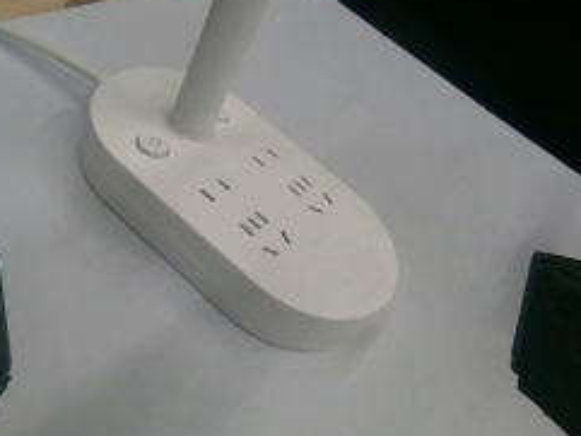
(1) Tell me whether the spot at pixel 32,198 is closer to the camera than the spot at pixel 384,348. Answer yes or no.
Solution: yes
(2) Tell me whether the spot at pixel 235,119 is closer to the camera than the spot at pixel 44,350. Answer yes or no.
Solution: no
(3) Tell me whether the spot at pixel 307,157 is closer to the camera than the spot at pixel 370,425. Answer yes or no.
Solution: no
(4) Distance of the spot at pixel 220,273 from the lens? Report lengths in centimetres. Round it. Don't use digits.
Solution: twenty-three centimetres
